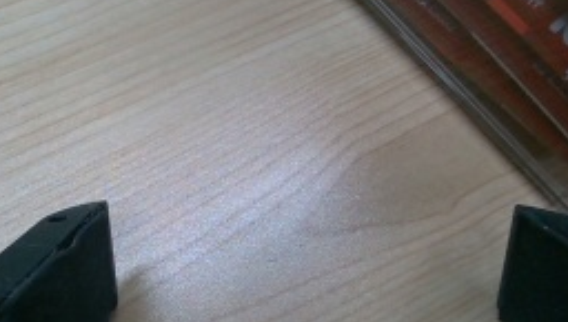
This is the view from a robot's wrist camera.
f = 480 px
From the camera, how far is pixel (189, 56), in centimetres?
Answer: About 16.6 centimetres
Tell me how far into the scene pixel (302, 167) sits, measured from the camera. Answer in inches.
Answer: About 5.9 inches
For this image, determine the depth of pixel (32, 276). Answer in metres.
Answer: About 0.069 metres
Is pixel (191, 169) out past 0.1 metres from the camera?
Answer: Yes
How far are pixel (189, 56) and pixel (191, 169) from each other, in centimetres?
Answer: About 4.3 centimetres
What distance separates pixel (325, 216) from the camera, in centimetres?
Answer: About 14.4 centimetres
